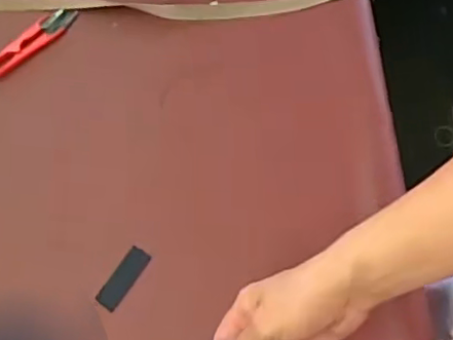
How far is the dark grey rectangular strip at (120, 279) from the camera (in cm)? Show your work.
Opposite edges: (144, 250), (102, 307)
Physical size ≈ 6.3 cm
Apparent size = √((144 - 102)² + (307 - 250)²) = 71 px
Focal length ≈ 640 px
Distance from the camera = focal length × physical size / apparent size = 640 × 6.3 / 71 = 56.8 cm
